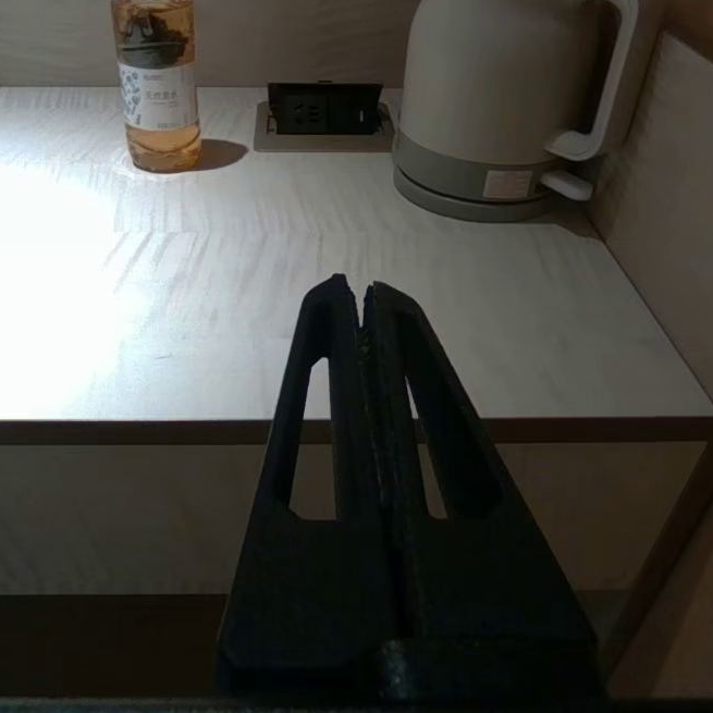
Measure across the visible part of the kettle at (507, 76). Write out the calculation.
Physical span: about 16.9 cm
Opposite edges: (407, 53), (632, 106)
Span in pixels = sqrt((632 - 407)^2 + (106 - 53)^2) = 231 px
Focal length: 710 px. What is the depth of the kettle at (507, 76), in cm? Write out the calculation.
Distance = focal length * physical span / span in pixels = 710 * 16.9 / 231 = 51.9 cm
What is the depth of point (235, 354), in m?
0.425
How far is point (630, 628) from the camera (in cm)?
52.0
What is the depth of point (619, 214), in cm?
50.5
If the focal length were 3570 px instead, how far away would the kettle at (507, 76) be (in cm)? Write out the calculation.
Distance = focal length * physical span / span in pixels = 3570 * 16.9 / 231 = 261.2 cm
